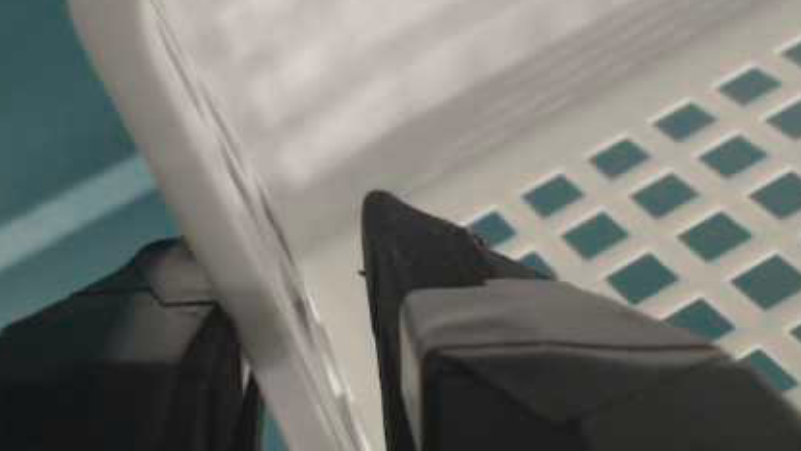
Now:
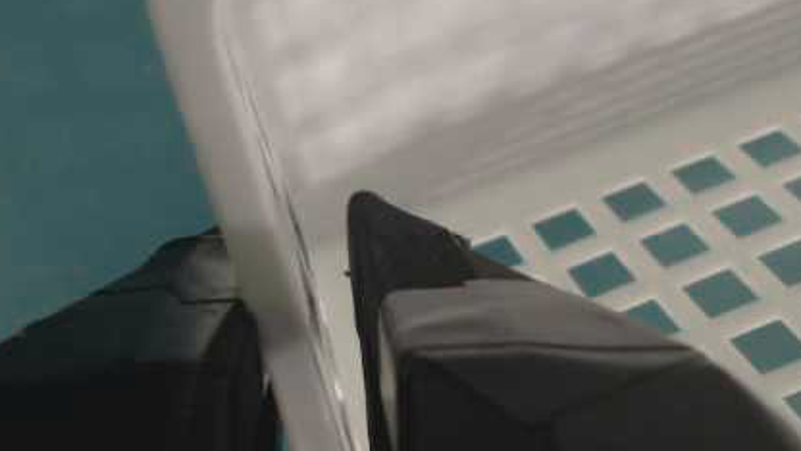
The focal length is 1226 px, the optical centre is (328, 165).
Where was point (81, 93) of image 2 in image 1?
[33, 29]
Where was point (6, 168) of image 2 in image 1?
out of view
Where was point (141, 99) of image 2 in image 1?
[70, 29]
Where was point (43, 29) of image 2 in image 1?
out of view
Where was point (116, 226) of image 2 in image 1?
[68, 113]
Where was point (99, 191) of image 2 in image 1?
[53, 92]
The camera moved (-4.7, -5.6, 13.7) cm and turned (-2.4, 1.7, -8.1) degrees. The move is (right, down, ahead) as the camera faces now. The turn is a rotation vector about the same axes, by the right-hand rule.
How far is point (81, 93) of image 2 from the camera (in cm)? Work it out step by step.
In image 1: (33, 29)
Lens distortion: small
Without the rotation = (33, 29) rotated by (2.4, -1.7, 8.1) degrees = (19, -68)
Shift in y = -68 - 93 = -161 px
Pixels from centre = -68 - 165 = -233 px
Depth = (focal length * move down - pixels from centre * move ahead) / shift = (1226 * (-5.6) - (-233) * 13.7) / (-161) = (-6865.6 - (-3192.1)) / (-161) = -3673.5 / (-161) = 22.8 cm
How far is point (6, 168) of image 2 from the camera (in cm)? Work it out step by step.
In image 1: out of view, so can't triangulate
Depth ~ 23.2 cm
